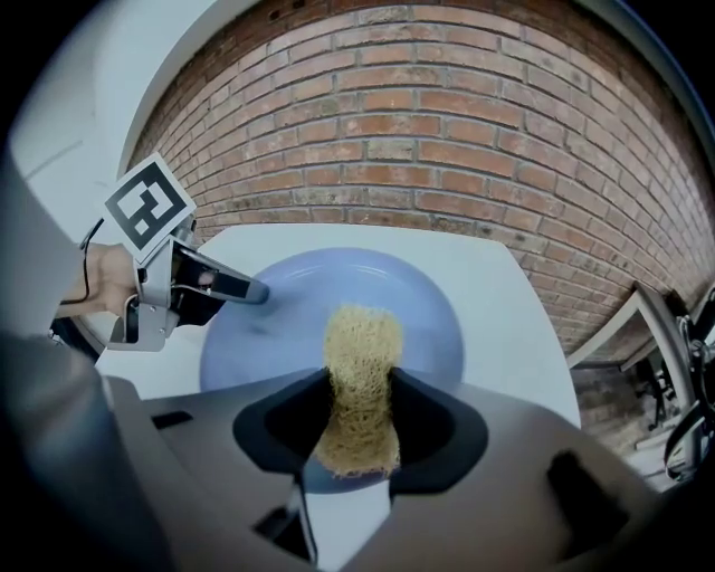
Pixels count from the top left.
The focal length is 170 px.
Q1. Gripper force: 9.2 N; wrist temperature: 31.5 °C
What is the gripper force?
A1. The gripper force is 9.2 N.

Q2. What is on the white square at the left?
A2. It is a black-and-white square marker pattern.

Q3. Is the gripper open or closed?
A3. The gripper is partly open, with its jaws closed around an object.

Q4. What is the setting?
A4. A white table by a brick wall.

Q5. Straight-line distance, the surface at (503, 283) to the yellow sponge at (361, 334) (cm)? Tell me briefly.
A5. Approximately 27 cm.

